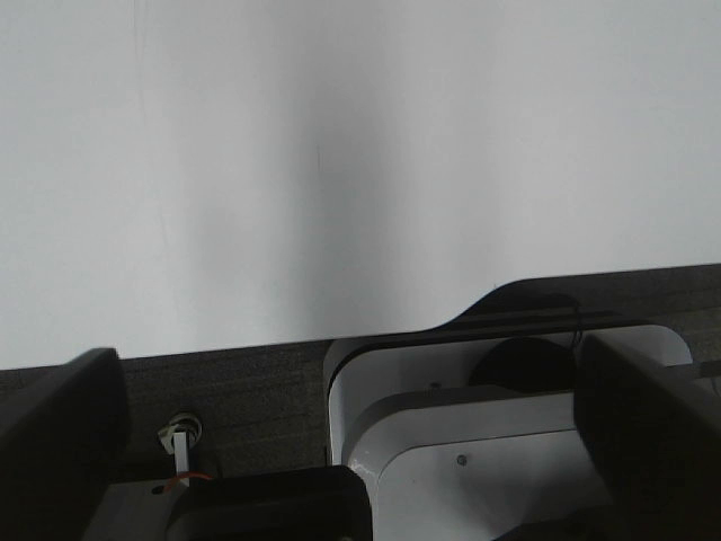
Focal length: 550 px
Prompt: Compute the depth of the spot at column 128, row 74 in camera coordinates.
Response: Around 0.278 m.

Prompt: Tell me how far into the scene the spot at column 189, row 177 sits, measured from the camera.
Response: That's 0.286 m.

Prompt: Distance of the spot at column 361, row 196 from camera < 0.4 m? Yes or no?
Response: yes

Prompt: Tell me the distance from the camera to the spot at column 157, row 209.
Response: Roughly 0.286 m.

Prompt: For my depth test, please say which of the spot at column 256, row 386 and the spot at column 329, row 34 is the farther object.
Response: The spot at column 256, row 386 sits farther back.

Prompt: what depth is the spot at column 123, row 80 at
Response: About 0.278 m from the camera.

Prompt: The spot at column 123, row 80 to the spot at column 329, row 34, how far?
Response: 0.106 m

